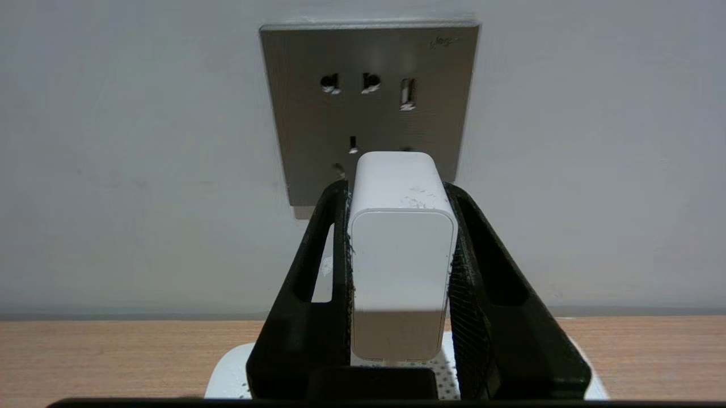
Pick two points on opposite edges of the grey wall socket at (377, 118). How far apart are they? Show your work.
Actual span ≈ 9.3 cm
Edges: (274, 122), (466, 115)
Span in pixels = √((466 − 274)² + (122 − 115)²) = 192 px
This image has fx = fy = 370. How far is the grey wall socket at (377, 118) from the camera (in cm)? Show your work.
Distance = focal length × actual span ÷ span in pixels = 370 × 9.3 ÷ 192 = 17.9 cm
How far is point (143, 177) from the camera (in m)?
0.208
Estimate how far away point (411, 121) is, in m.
0.180
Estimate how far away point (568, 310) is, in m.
0.292
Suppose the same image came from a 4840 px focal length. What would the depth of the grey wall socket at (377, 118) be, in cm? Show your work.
Distance = focal length × actual span ÷ span in pixels = 4840 × 9.3 ÷ 192 = 234.4 cm
